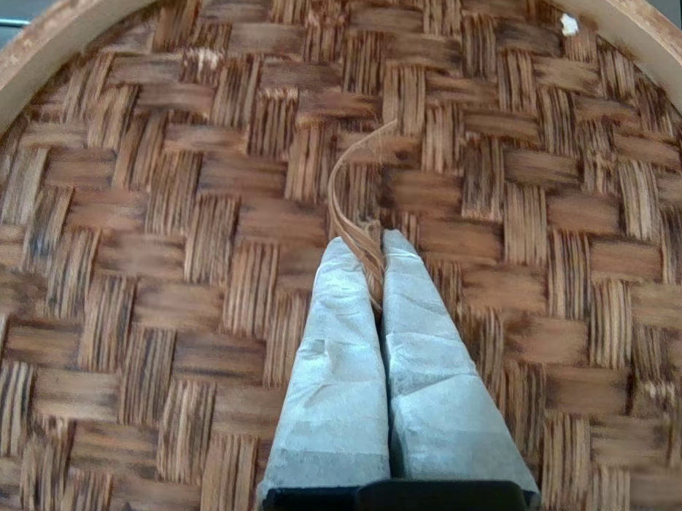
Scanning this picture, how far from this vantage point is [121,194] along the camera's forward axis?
0.15 meters

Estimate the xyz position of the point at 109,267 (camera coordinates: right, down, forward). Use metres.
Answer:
(-0.073, 0.004, 0.146)

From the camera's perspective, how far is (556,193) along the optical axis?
147mm

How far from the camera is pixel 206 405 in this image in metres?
0.14

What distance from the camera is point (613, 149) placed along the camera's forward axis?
15.0cm

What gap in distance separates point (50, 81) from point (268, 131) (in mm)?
82

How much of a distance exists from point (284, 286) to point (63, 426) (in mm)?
78

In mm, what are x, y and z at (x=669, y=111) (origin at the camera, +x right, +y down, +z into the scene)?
(107, -47, 153)

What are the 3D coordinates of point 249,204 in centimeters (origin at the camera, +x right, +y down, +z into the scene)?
(-2.9, -1.6, 14.8)

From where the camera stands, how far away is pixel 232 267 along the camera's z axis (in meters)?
0.14

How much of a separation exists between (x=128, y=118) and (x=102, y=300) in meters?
0.06

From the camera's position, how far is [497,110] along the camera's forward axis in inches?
6.05

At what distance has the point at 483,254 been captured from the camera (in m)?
0.14

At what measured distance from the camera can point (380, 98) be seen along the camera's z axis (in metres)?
0.16

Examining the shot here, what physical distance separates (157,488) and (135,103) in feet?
0.40

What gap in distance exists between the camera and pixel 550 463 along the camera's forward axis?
13.0 cm

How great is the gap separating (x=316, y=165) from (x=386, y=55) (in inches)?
1.81
